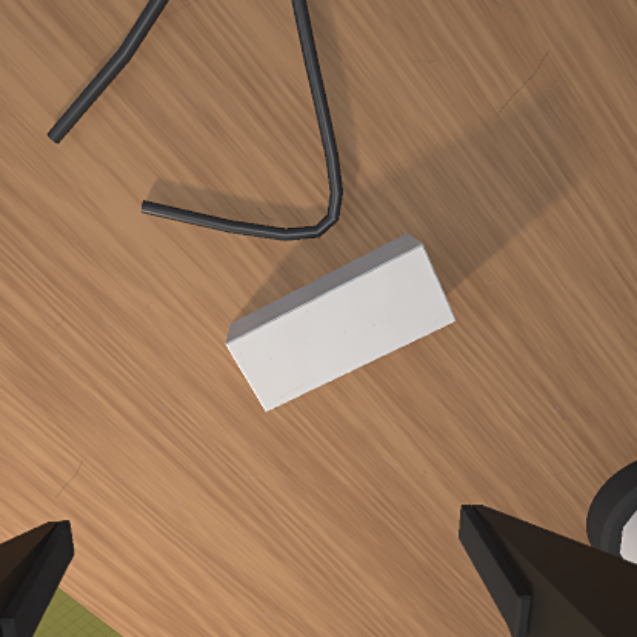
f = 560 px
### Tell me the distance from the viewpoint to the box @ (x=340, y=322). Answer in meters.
0.27

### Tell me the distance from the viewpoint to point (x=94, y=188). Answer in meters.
0.28

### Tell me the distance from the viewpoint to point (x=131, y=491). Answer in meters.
0.33

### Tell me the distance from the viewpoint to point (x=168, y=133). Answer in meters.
0.27

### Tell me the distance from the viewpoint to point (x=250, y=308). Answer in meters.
0.30

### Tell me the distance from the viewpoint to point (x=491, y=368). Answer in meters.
0.32

